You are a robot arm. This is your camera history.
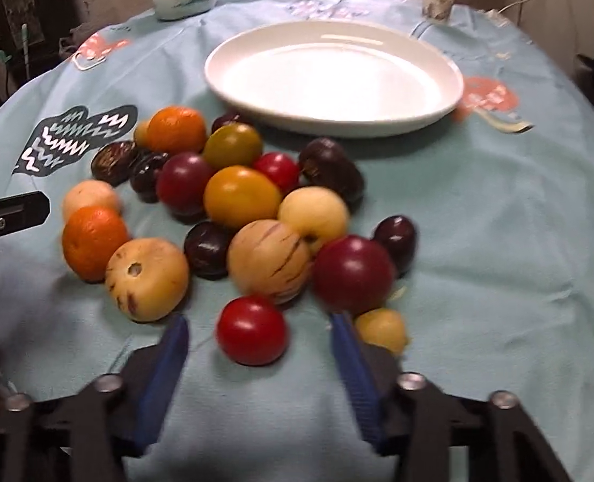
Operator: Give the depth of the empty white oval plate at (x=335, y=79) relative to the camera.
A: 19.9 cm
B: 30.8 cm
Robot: B: 30.8 cm
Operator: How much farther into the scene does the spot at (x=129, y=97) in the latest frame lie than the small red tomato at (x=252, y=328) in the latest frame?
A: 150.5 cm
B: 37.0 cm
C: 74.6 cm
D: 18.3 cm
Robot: D: 18.3 cm
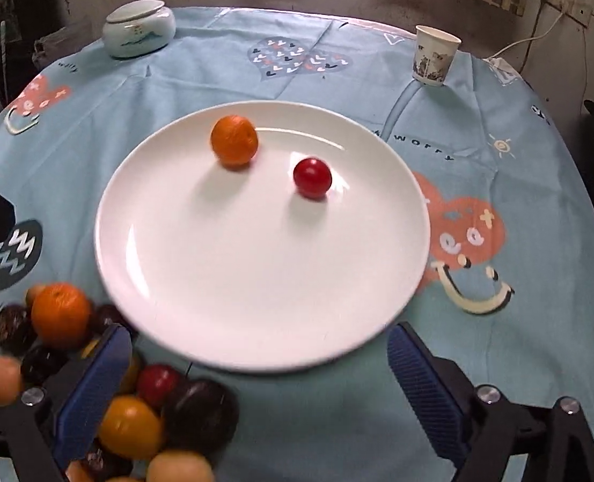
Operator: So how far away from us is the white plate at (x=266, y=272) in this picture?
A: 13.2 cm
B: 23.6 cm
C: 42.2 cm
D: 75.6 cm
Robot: B: 23.6 cm
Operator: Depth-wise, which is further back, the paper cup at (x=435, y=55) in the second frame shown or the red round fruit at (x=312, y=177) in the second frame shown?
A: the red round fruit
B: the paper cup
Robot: B: the paper cup
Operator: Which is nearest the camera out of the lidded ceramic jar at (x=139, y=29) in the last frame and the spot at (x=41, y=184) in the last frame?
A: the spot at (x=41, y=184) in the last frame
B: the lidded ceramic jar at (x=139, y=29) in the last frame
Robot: A: the spot at (x=41, y=184) in the last frame
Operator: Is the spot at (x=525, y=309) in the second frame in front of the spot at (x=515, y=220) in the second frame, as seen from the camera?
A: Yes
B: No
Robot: A: Yes
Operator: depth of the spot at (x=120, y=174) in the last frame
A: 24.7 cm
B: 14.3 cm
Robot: A: 24.7 cm
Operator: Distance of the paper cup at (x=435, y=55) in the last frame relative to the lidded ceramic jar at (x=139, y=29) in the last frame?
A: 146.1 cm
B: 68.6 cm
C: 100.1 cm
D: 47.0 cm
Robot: D: 47.0 cm
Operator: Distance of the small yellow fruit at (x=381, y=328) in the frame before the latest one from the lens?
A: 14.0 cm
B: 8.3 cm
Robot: A: 14.0 cm
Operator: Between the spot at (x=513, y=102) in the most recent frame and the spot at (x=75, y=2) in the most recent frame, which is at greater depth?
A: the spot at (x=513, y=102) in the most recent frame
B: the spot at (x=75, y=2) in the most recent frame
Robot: B: the spot at (x=75, y=2) in the most recent frame
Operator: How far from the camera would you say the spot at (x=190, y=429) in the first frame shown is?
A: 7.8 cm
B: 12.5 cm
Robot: B: 12.5 cm
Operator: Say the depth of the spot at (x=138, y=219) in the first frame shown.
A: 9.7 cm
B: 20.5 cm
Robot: B: 20.5 cm
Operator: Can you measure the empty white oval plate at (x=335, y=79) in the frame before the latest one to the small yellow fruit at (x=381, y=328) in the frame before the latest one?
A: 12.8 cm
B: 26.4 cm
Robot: B: 26.4 cm
